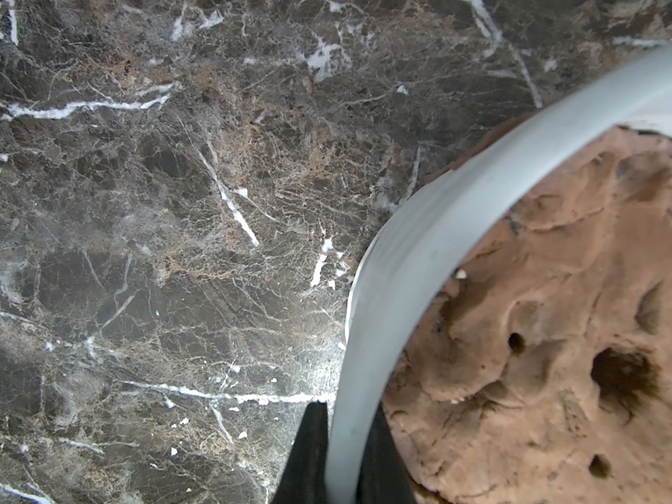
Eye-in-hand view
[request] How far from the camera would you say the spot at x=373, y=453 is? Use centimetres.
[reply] Somewhere near 7.1cm.
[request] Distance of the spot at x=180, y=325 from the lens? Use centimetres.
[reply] I'd say 26.7cm.
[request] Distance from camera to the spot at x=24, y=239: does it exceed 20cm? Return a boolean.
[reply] true
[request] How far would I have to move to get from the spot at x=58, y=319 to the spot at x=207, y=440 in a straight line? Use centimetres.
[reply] Approximately 17.1cm.
